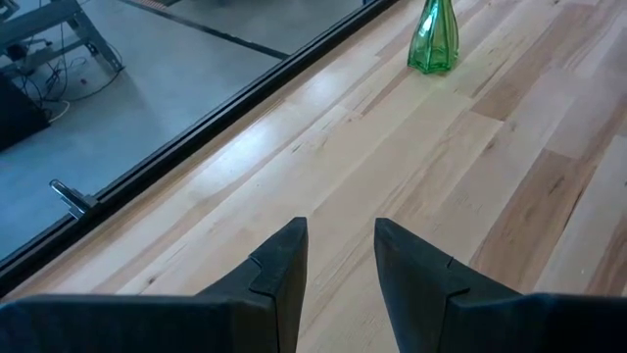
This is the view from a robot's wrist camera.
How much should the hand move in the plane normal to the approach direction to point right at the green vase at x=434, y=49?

Right by 14.1 cm; up by 7.4 cm

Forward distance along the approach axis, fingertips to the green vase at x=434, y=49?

34.1 cm

